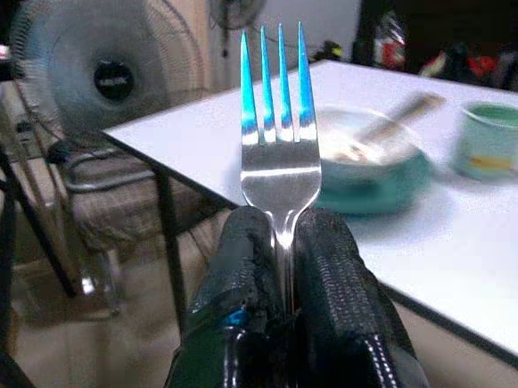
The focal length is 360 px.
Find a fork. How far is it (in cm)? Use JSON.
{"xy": [280, 158], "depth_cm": 11.7}
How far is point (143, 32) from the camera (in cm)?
96.9
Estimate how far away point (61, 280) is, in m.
1.180
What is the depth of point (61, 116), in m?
0.969
